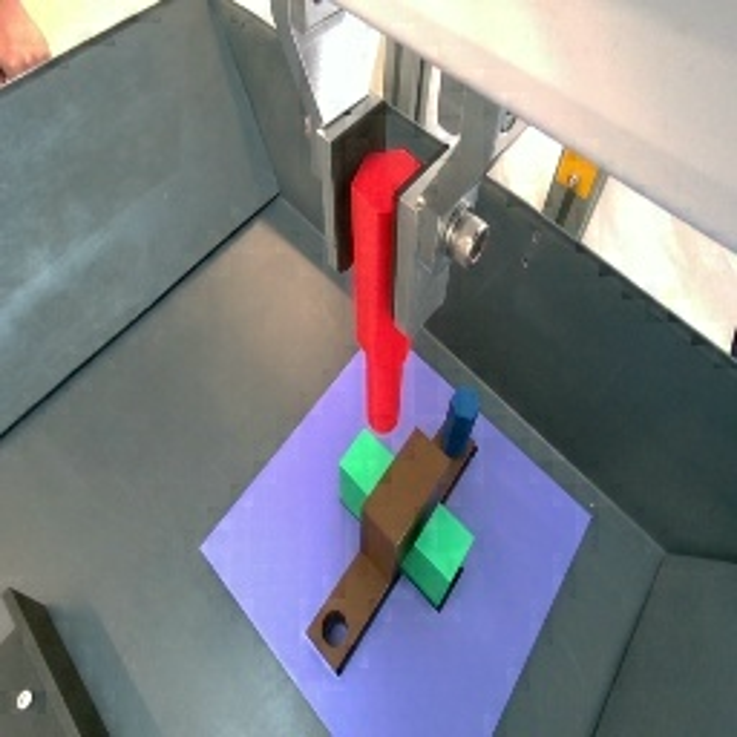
How much distance separates the camera from the brown block at (x=390, y=542)? Close to 28.6 centimeters.
How far is pixel (x=318, y=686) from me, looking through this camera? Pixel (x=318, y=686) sits about 32.0 centimeters away.
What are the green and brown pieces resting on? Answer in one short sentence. They are resting on a flat purple sheet inside a grey bin.
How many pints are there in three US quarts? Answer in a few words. Six pints
I want to know how far the blue peg at (x=459, y=418) is from the camera. Depth: 34.3 centimeters.
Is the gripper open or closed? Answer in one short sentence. The gripper is closed around a red object.
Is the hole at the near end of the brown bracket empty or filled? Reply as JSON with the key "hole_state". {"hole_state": "empty"}
